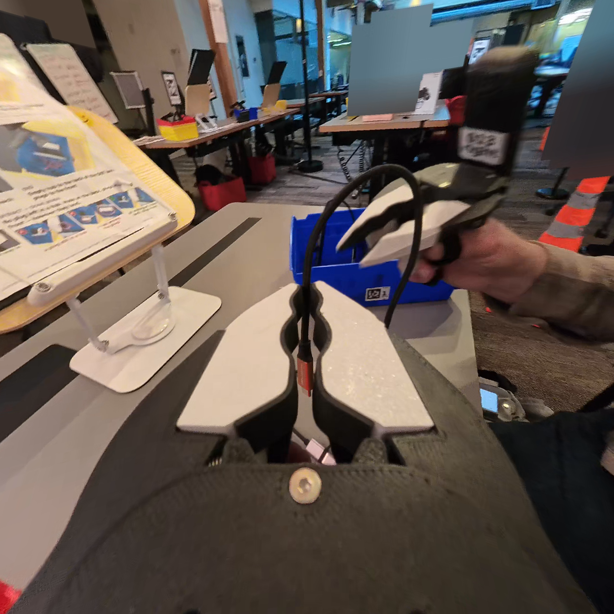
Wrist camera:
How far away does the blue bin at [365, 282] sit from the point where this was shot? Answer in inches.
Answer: Roughly 16.7 in.
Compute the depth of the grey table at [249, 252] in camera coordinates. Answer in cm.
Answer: Roughly 66.0 cm.
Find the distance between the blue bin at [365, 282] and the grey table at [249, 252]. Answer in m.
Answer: Roughly 0.354 m.
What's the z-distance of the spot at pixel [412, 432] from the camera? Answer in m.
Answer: Roughly 0.062 m.
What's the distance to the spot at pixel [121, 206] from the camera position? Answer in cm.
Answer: Roughly 37.7 cm.
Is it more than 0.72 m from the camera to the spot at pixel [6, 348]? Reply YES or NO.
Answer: YES.
